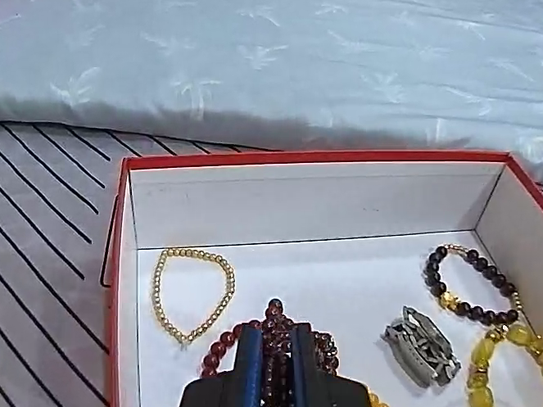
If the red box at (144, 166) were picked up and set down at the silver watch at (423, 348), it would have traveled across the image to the right.
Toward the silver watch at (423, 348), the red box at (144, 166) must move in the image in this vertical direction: down.
